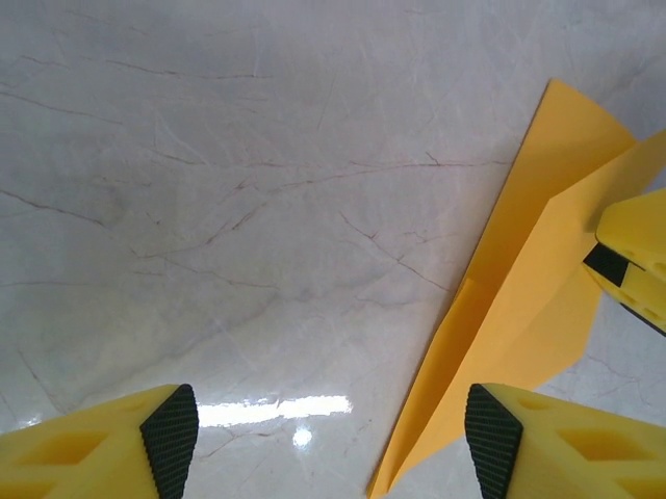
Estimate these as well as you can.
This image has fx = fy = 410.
Estimate the camera's range to point [285, 230]. (Unit: centimeters) Use a full sentence.
Answer:
The range from the camera to point [285, 230] is 13.1cm.
Kindly provide the distance between point [32, 288] and point [591, 70]. (Unit: centimeters) Use a full sentence.
Answer:
In the real scene, point [32, 288] and point [591, 70] are separated by 23.5cm, point to point.
Give the depth of point [284, 110] relative to the camera. (Unit: centimeters) Use a full sentence.
Answer:
The distance between the lens and point [284, 110] is 12.6cm.
Say which is more distant from the camera: point [591, 70] or point [32, 288]. Use a full sentence.
Answer:
Of point [591, 70] and point [32, 288], the camera is farther from point [591, 70].
What's the straight distance from point [305, 171] over to point [285, 230]? (Unit: centimeters) Use a full sentence.
Answer:
Measured in 3D, the distance from point [305, 171] to point [285, 230] is 2.0cm.
In this photo, does point [386, 291] lie less than 6cm from the point the shot was taken from? (Y/N)
Answer:
N.
What is the distance between the camera and point [305, 171]? (Unit: centimeters) Use a full sentence.
Answer:
From the viewpoint of this photo, point [305, 171] is 13.1cm away.
